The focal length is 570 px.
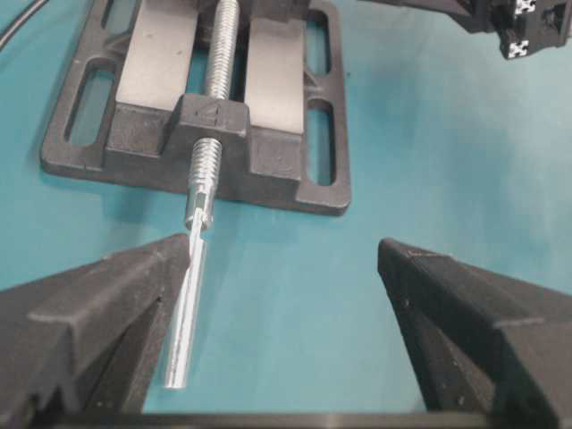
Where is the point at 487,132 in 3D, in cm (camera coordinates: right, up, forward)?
(14.2, 5.3, 38.1)

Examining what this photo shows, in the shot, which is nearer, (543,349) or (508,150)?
(543,349)

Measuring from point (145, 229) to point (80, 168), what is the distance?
0.143ft

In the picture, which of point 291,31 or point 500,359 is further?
point 291,31

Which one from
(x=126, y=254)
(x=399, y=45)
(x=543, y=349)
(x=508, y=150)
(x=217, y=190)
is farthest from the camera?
(x=399, y=45)

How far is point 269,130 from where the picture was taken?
296 millimetres

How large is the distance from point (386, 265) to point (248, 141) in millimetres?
124

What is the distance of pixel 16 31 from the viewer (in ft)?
1.042

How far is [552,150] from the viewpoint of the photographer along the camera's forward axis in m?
0.387

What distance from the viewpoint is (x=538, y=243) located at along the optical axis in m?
0.334

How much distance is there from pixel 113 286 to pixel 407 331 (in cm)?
7.5

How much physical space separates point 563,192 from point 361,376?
20.0 centimetres

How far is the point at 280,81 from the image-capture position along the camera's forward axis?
1.054ft

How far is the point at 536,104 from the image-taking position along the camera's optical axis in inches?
16.29

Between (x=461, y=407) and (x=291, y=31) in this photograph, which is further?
(x=291, y=31)

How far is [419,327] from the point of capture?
0.453 feet

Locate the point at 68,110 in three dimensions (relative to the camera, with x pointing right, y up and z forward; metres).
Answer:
(-0.108, 0.053, 0.297)

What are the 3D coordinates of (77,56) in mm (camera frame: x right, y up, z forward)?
(-112, 87, 320)

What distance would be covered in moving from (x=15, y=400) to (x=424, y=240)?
25.9cm

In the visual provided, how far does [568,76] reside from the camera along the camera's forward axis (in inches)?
17.54

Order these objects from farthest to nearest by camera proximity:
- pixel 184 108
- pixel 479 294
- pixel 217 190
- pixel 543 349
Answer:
pixel 217 190
pixel 184 108
pixel 479 294
pixel 543 349

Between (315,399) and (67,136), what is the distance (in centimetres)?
17.9

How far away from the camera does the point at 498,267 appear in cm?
31.6
